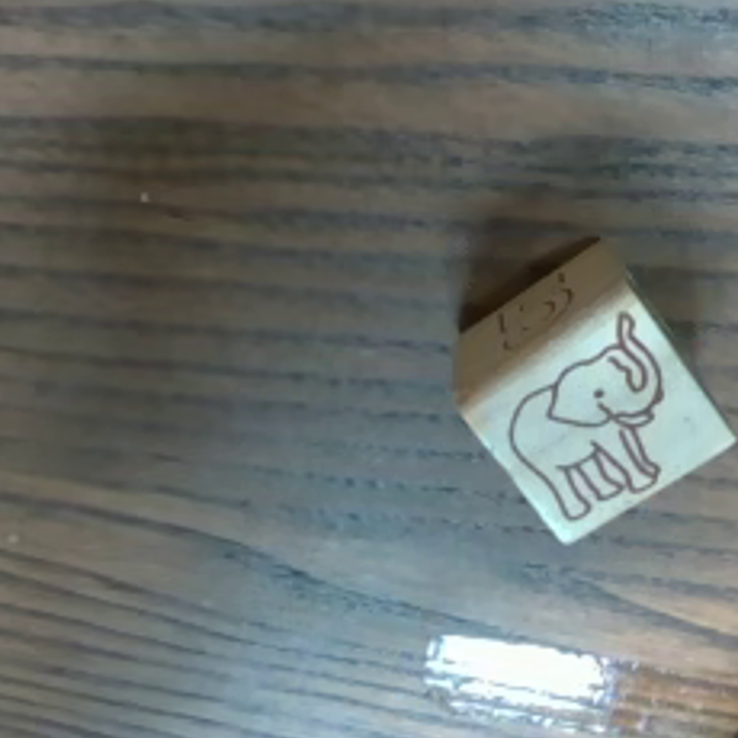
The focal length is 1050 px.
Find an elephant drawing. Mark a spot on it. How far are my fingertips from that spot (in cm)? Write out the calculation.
Where the fingertips would meet: at (439, 674), depth ≈ 9.5 cm
Elephant drawing: at (579, 418), depth ≈ 15.0 cm
Forward = object depth - fingertip depth = 15.0 - 9.5 = 5.5 cm
Right of the fingertips ≈ 1.9 cm
Down from the fingertips ≈ -1.7 cm
Total distance = sqrt(forward^2 + right^2 + down^2) = sqrt(5.5^2 + 1.9^2 + (-1.7)^2) = 6.1 cm
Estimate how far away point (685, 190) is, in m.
0.171
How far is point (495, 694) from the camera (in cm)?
20.1
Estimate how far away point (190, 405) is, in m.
0.183
